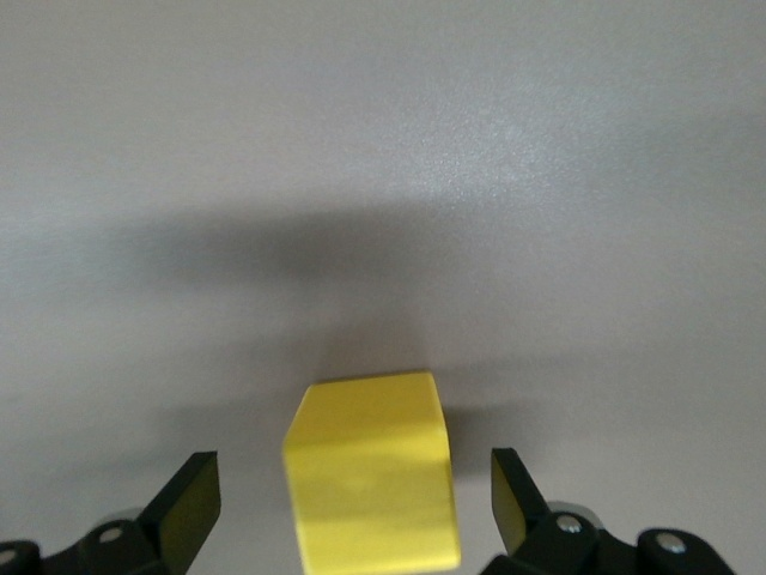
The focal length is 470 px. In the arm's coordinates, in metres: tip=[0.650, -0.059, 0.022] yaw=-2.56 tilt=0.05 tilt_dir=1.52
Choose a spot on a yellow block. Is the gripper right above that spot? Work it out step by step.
Yellow block: pixel (375, 484)
Going straight down, the gripper lands at: (355, 458)
Offset right in the picture ~ 0.008 m
Offset up in the picture ~ 0.005 m, ignoring height (the point only appears below the landing spot because of the viewpoint)
Picture right, in the arm's axes = (cos(yaw), sin(yaw)) = (cos(-2.56), sin(-2.56)) = (-0.836, -0.549)
Picture up, in the arm's axes = (-sin(yaw), cos(yaw)) = (0.549, -0.836)
Move = offset right * picture right + offset up * picture up = 0.008 * (-0.836, -0.549) + 0.005 * (0.549, -0.836) = (-0.004, -0.009) m
New position = tip + move = (0.650, -0.059) + (-0.004, -0.009) = (0.646, -0.068) m
Length of the move = sqrt((-0.004)**2 + (-0.009)**2) = 0.010 m
Lined up (within 0.02 m)? 0.010 < 0.02, so yes
